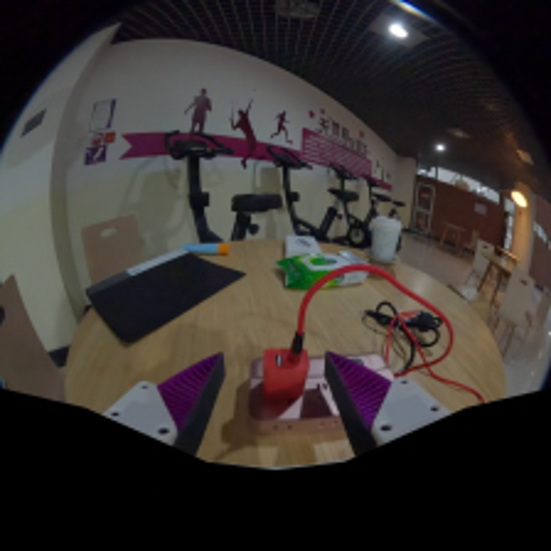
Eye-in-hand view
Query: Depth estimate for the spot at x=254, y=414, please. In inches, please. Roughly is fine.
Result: 6 in from the camera.
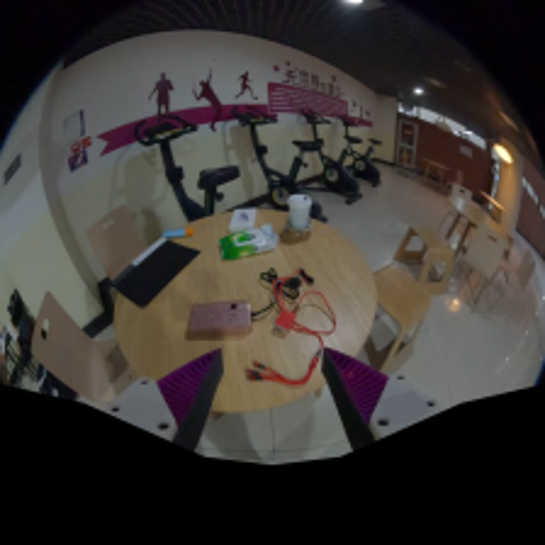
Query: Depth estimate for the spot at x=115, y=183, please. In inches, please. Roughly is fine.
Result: 56 in from the camera.
